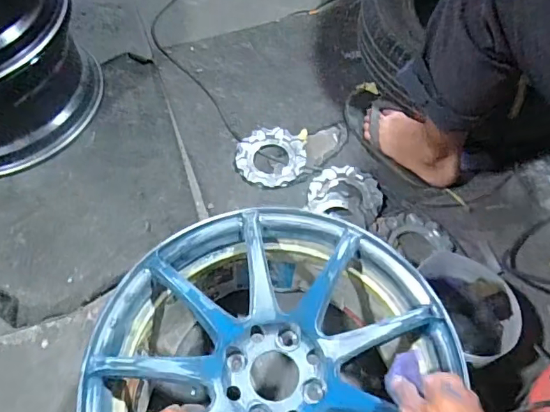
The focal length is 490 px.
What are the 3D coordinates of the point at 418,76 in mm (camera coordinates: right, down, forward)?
(215, -195, 731)

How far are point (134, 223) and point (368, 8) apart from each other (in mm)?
635

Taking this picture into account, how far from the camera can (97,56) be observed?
111.1 centimetres

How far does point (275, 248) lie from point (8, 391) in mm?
465

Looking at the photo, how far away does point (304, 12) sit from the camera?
48.14 inches

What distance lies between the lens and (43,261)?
857 millimetres

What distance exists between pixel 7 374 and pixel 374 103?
81.5 cm

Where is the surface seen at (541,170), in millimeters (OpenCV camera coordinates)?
(510, -68, 931)

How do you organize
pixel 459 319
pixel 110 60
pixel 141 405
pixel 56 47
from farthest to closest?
pixel 110 60 > pixel 56 47 > pixel 459 319 > pixel 141 405

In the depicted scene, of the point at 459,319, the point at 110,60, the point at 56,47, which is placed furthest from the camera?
the point at 110,60

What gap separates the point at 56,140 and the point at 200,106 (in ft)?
1.00

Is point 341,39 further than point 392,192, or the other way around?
point 341,39

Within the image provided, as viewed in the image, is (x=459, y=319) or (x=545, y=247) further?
(x=545, y=247)

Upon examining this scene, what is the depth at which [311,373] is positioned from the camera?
587mm

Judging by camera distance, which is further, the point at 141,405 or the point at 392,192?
the point at 392,192

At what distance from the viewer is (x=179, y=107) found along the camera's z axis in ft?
3.42

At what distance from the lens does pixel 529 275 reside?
0.83 m

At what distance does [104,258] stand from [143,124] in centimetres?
30.7

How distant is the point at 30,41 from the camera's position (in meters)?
0.88

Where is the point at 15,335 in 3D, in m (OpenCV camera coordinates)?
(-0.420, 0.209, 0.787)

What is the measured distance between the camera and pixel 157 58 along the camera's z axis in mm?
1131

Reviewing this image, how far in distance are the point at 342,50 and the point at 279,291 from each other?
617 mm

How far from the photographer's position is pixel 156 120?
1018 mm
